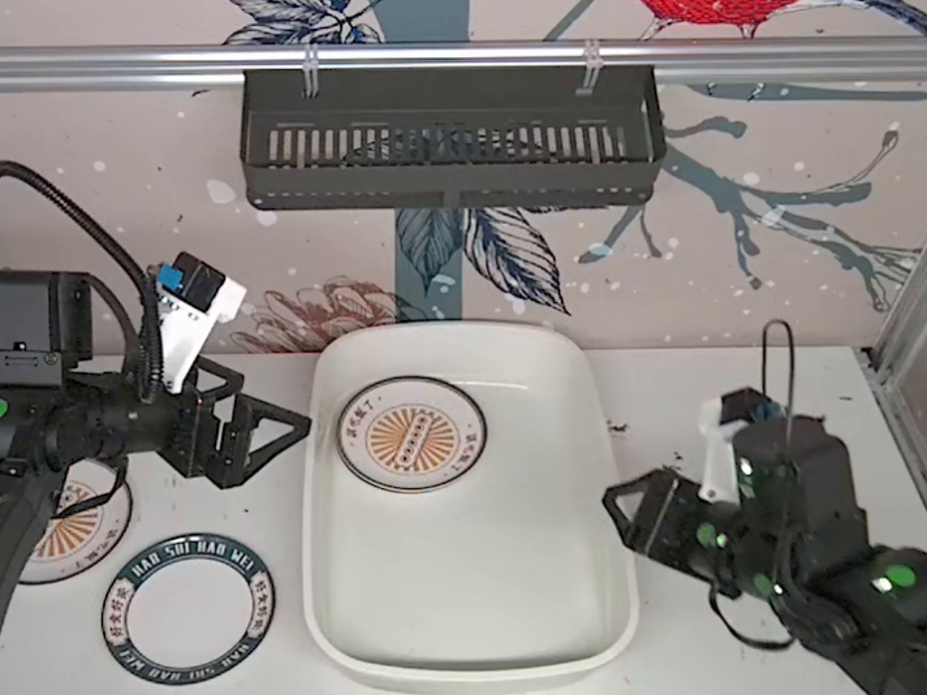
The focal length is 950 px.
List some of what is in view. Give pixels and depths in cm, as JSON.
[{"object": "black hanging wire basket", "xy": [315, 139], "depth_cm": 95.6}]
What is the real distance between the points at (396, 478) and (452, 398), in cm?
13.8
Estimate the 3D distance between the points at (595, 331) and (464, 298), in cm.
18.1
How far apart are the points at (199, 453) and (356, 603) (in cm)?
38.3
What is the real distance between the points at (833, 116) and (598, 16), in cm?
29.4
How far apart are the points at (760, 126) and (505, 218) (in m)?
0.29
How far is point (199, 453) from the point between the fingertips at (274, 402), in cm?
10.6
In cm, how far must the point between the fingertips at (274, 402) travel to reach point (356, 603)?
32.1
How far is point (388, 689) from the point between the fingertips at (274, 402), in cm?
34.0
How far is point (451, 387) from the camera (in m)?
1.19
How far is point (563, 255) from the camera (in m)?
1.17
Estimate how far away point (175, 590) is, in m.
1.01
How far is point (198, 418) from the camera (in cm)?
65.1
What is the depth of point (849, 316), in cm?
122.5
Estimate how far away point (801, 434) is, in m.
0.60
